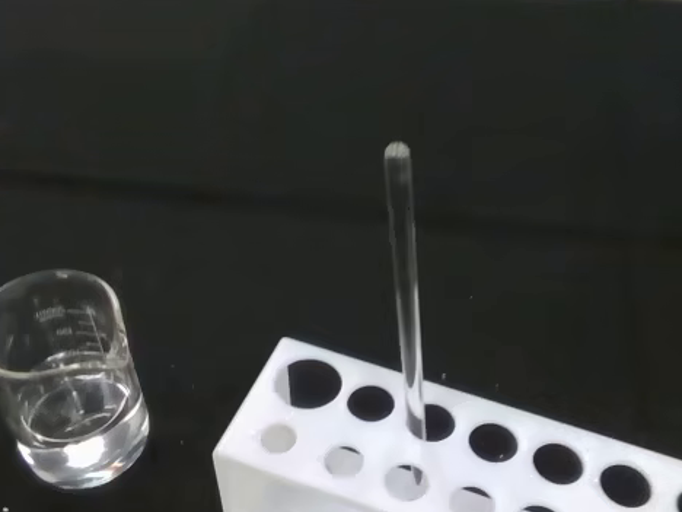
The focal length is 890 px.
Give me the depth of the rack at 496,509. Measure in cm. 35.6 cm
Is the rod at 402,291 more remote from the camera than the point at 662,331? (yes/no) No
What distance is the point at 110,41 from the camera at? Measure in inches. 30.5 in
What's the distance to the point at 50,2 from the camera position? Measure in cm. 82.0 cm
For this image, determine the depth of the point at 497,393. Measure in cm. 50.8 cm
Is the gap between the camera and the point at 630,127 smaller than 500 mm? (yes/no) No
